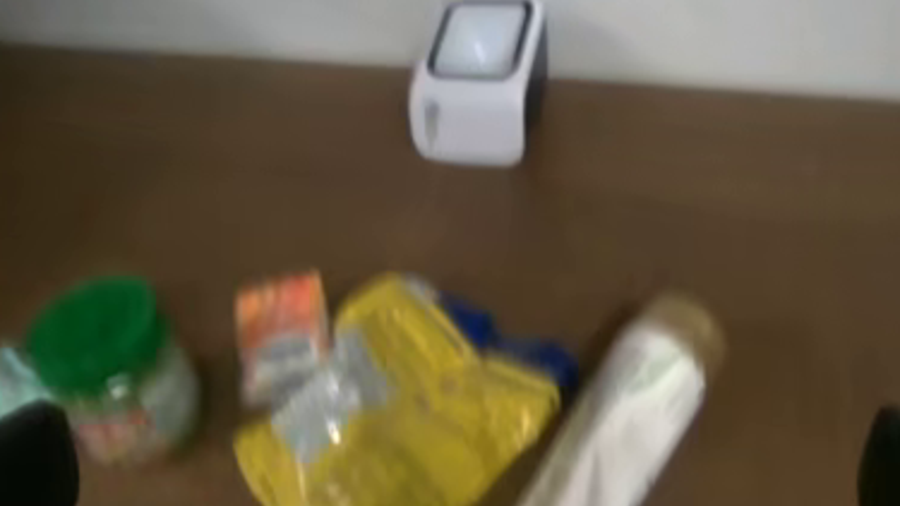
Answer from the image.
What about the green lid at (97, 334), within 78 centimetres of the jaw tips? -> Yes
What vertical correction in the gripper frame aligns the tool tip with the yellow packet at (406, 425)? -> 20.0 centimetres down
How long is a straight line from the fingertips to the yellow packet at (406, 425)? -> Around 29.7 centimetres
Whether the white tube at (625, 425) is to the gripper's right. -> Yes
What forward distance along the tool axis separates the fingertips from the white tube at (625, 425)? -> Around 18.7 centimetres
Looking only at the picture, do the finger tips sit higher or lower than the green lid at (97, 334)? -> Lower
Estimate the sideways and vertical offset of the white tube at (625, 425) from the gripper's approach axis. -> 7.2 centimetres right / 17.2 centimetres down
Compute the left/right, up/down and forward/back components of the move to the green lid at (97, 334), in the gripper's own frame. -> 17.9 centimetres left / 16.5 centimetres down / 24.0 centimetres forward
